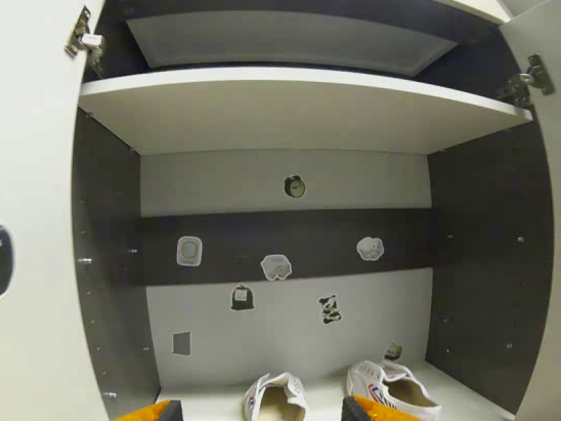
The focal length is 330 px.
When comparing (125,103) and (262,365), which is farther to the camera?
(262,365)

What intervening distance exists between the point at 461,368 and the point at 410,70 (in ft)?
1.945

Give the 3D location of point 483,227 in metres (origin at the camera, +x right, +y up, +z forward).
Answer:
(0.309, -0.020, 0.427)

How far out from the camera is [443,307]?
0.509m

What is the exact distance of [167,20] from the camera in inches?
13.56

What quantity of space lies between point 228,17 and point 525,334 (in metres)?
0.618

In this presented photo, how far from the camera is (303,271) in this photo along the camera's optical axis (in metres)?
0.499

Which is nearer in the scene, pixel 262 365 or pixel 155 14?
pixel 155 14

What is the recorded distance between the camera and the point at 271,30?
402 millimetres

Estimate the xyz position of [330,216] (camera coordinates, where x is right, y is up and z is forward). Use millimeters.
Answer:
(80, -10, 518)

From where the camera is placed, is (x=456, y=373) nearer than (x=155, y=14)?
No

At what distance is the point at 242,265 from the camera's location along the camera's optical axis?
1.575ft

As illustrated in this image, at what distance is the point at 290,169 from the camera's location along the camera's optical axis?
0.513m

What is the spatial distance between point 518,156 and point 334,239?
32.2cm

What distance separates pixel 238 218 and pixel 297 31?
0.333 meters

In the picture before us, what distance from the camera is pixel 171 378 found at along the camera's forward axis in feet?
1.428

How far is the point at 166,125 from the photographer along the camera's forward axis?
0.355 metres

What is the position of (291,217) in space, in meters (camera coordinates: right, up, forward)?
(0.017, -0.012, 0.504)

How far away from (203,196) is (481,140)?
438mm

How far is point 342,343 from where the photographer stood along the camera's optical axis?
50.0 cm

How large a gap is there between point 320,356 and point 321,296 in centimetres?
12.0
